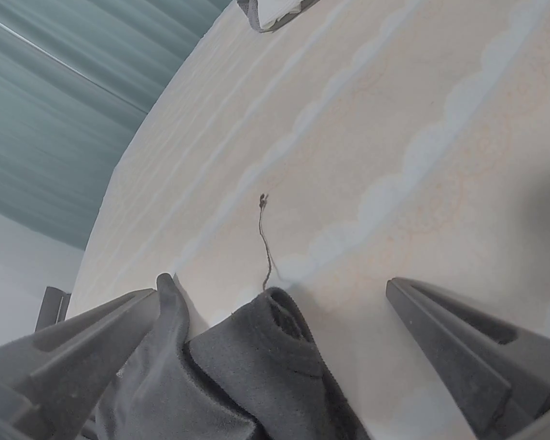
less depth (the spot at pixel [68, 171] vs the spot at pixel [251, 208]):
spot at pixel [251, 208]
which farther the spot at pixel [127, 105] or the spot at pixel [296, 12]:
spot at pixel [127, 105]
sensor-to-spot at pixel [396, 189] distance (centimetres):
9.7
which farther the spot at pixel [79, 293] or the spot at pixel [144, 233]:
spot at pixel [79, 293]
3D distance between the spot at pixel [144, 233] and the spot at pixel [396, 189] (centimetres):
32.4
real distance the spot at pixel [296, 12] to the spot at pixel [79, 293] (centimetres):
89.8
